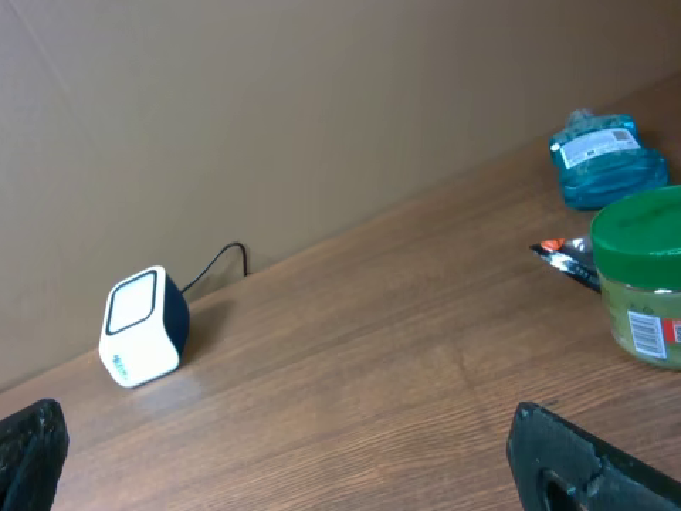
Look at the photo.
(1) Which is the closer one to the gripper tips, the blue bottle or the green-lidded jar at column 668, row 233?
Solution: the green-lidded jar
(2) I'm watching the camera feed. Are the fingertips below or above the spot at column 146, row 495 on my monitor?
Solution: above
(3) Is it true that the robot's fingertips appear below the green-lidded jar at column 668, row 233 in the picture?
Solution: yes
